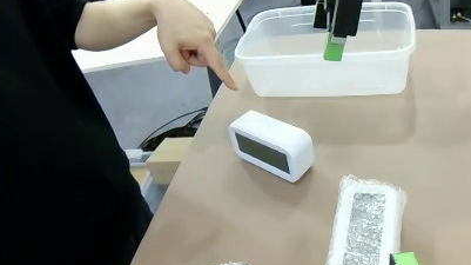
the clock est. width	8.4 cm.
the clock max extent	14.0 cm.
